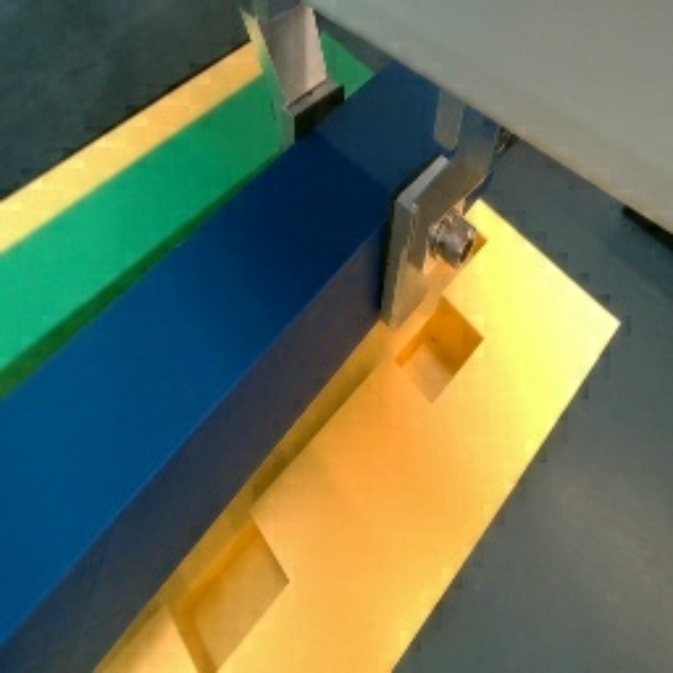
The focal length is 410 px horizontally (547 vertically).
Give me the depth of the spot at (529, 403).
=> ~15.6 cm
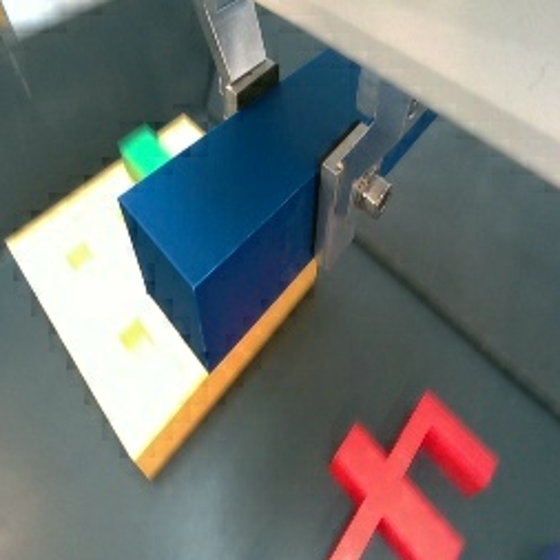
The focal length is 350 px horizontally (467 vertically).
Give me the depth of the spot at (310, 439).
=> ~31.9 cm
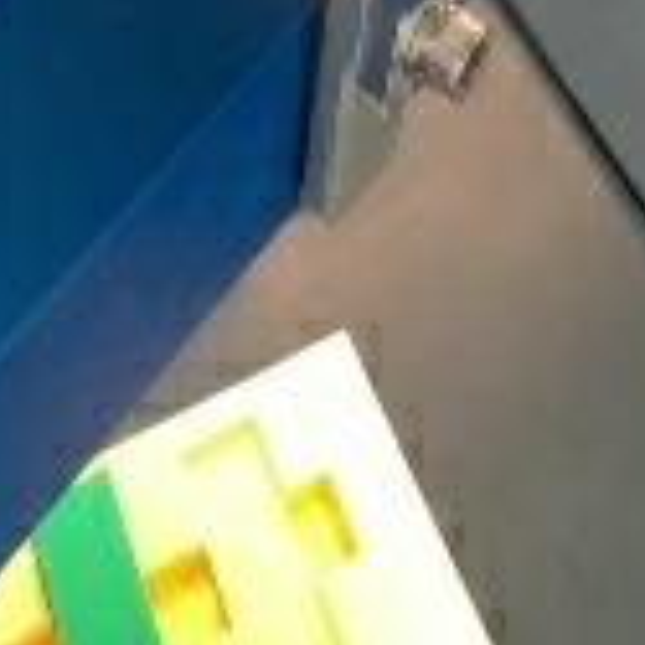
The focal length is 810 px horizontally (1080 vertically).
Give me the depth of the spot at (265, 121).
=> ~12.3 cm
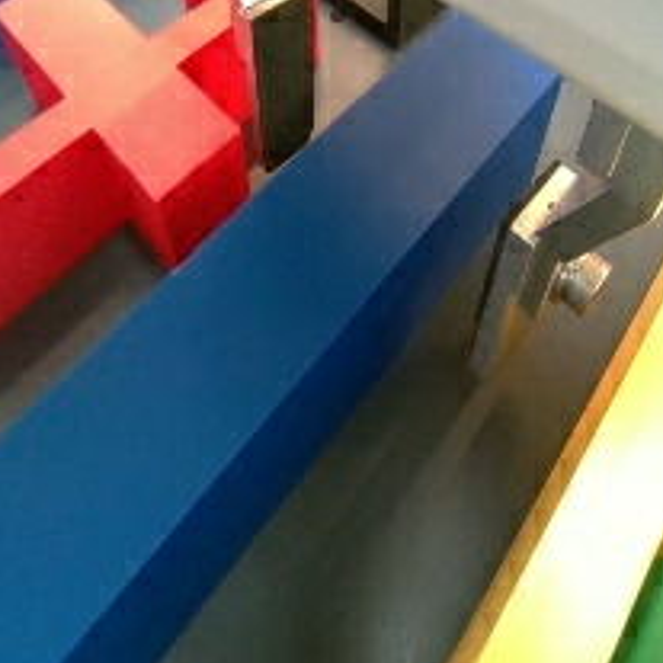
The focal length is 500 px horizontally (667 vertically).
Give me the depth of the spot at (395, 200).
=> ~12.4 cm
